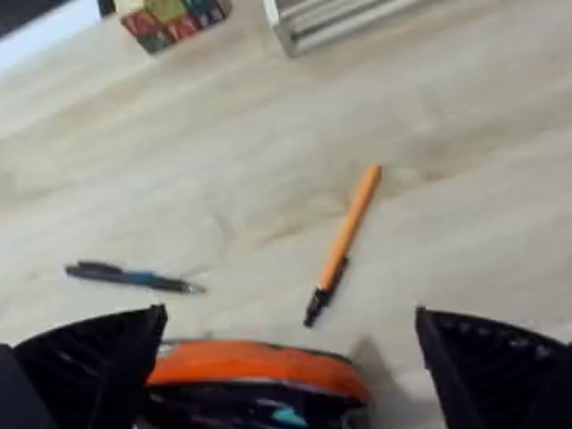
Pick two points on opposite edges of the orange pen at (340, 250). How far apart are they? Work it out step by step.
True size ≈ 14.3 cm
Opposite edges: (311, 326), (374, 166)
Apparent size = √((374 − 311)² + (326 − 166)²) = 172 px
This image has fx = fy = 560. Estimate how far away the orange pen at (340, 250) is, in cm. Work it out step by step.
Distance from the camera = focal length × true size ÷ apparent size = 560 × 14.3 ÷ 172 = 46.6 cm
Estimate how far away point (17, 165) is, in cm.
59.8
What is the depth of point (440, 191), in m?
0.454
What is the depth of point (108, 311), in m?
0.518
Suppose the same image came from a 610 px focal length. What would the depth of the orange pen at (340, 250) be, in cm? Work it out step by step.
Distance from the camera = focal length × true size ÷ apparent size = 610 × 14.3 ÷ 172 = 50.7 cm
